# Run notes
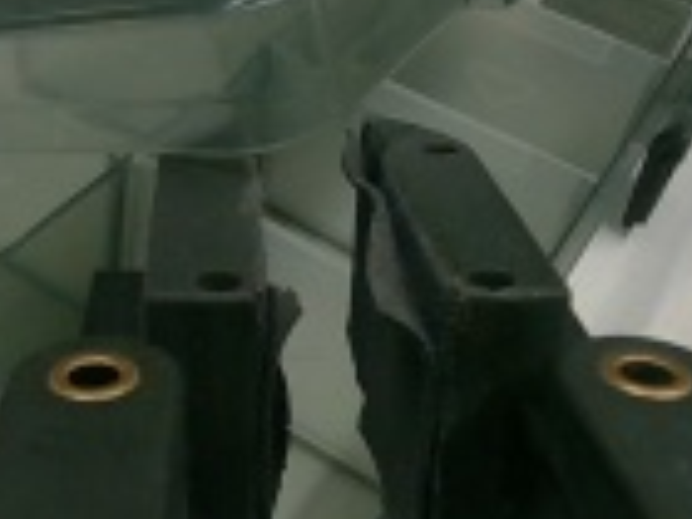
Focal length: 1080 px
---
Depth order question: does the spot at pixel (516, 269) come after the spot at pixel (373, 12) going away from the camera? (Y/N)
N.

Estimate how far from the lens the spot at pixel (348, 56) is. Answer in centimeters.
About 10.2 cm from the camera.

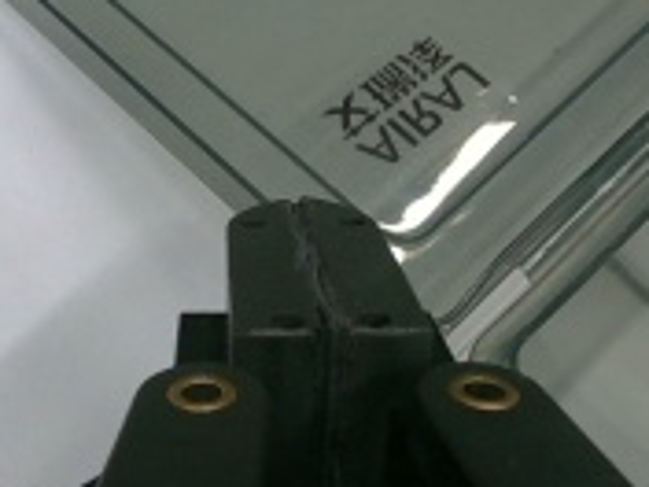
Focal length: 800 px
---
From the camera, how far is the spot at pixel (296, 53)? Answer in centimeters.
I'd estimate 15.0 cm.

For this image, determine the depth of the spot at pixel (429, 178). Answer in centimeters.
13.8 cm from the camera.

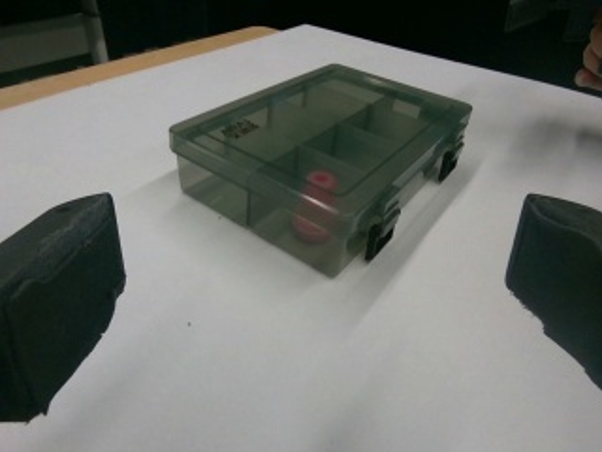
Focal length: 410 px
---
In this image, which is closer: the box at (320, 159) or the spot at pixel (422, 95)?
It looks like the box at (320, 159) is nearer.

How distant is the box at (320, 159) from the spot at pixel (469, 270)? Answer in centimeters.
Roughly 11.1 cm in a straight line.

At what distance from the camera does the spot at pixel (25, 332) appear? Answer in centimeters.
Somewhere near 5.9 cm.

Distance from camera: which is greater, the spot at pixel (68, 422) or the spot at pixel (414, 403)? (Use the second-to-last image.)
The more distant is the spot at pixel (68, 422).

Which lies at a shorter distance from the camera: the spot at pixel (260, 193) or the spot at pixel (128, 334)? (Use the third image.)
The spot at pixel (128, 334) is closer to the camera.

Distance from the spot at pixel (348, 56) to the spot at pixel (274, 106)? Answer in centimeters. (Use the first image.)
It comes to 0.9 cm.

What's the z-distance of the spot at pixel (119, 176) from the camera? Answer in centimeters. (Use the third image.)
The camera is 28.8 cm from the spot at pixel (119, 176).

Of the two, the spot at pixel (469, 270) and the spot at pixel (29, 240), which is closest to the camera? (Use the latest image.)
The spot at pixel (29, 240) is nearer the lens.

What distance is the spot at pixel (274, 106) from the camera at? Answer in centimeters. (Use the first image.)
It's roughly 9.9 cm from the lens.

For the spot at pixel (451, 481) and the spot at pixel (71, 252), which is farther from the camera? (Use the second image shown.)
The spot at pixel (71, 252), I'd say.

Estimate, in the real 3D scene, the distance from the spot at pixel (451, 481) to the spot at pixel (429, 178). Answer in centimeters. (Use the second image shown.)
Estimated: 7.6 cm.

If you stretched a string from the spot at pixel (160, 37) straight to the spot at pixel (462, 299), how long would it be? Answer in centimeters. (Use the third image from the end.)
Just about 3.9 cm.

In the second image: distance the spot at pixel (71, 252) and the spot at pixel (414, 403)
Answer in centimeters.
Roughly 8.3 cm in a straight line.

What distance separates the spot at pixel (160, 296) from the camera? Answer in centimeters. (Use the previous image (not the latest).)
Somewhere near 13.9 cm.

